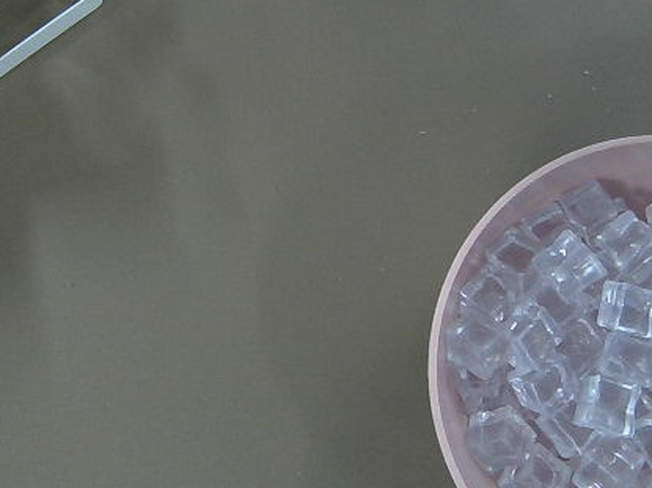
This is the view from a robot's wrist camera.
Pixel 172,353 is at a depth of 16.1in.
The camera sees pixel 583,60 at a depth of 16.0in.
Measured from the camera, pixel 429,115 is 16.2in away.
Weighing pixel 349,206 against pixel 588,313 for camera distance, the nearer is pixel 588,313.
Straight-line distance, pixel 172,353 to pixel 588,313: 8.7in.
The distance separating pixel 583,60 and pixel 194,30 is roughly 8.9in.
